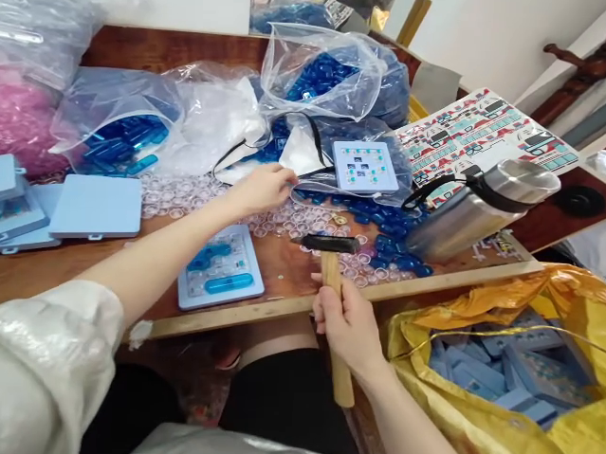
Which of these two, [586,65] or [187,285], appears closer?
[187,285]

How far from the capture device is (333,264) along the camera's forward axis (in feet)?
1.135

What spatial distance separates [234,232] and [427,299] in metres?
0.353

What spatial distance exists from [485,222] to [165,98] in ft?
1.751

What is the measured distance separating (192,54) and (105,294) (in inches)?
27.00

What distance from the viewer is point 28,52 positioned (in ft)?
1.290

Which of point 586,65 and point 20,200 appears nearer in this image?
point 20,200

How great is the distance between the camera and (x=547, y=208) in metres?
0.467

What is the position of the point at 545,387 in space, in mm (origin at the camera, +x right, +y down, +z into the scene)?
(399, 339, 583)

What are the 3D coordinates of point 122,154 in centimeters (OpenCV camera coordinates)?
(-31.1, -16.7, 49.0)

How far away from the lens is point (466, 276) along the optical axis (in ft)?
1.574

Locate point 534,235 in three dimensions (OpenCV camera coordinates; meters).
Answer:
(0.378, 0.014, 0.510)

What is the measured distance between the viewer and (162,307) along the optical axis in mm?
381

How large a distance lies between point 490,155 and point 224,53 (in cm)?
64.1

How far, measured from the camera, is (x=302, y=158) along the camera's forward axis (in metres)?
0.517

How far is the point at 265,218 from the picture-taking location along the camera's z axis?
0.478 m

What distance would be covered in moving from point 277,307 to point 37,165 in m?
0.455

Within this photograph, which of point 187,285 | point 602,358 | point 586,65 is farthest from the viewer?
point 586,65

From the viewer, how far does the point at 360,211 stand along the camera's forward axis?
1.705 feet

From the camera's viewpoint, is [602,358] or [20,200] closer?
[20,200]

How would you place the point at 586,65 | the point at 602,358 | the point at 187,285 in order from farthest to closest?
the point at 586,65 > the point at 602,358 > the point at 187,285

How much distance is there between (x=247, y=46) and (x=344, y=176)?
0.503 m

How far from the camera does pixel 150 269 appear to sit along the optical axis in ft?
0.912
